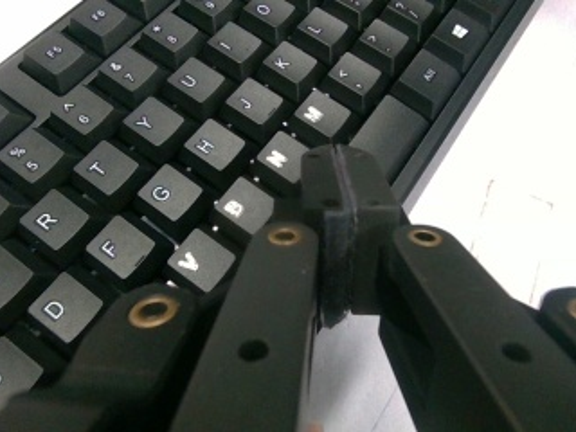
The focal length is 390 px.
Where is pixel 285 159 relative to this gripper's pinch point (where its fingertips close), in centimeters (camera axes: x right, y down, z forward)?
(-1.0, -1.2, 0.6)

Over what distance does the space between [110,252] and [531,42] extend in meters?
0.178

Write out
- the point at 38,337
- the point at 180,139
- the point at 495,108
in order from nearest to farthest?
the point at 38,337 < the point at 180,139 < the point at 495,108

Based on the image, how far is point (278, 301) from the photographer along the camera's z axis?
62 millimetres

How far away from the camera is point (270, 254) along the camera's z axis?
0.240ft

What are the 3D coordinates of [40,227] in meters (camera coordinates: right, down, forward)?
(-0.064, 0.003, 0.104)

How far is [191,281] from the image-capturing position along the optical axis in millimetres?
101

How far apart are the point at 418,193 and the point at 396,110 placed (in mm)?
29

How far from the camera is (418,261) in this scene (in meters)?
0.069

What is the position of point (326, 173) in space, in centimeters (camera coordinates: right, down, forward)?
(0.9, -1.0, 9.3)

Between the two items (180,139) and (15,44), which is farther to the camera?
(15,44)

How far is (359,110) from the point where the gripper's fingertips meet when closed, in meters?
0.035

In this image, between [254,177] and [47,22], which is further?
[47,22]

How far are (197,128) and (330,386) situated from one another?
8.5 centimetres

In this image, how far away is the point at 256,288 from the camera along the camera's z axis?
0.212 ft

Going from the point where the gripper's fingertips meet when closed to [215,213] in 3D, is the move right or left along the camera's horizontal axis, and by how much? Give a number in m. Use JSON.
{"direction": "left", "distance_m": 0.030}

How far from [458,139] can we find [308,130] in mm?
60

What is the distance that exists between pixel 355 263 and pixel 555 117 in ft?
0.382

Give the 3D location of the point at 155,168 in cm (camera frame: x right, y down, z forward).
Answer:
(-3.8, -1.4, 11.6)

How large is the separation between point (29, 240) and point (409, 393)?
0.100m

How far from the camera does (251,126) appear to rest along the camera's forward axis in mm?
117

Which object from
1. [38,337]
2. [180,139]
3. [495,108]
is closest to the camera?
[38,337]

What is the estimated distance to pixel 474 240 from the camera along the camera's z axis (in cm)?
12.6

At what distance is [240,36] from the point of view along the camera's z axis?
12.8 cm

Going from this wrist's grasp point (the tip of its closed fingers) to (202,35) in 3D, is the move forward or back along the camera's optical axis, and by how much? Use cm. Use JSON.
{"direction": "forward", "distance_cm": 2.2}

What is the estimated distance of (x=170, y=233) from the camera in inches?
4.22
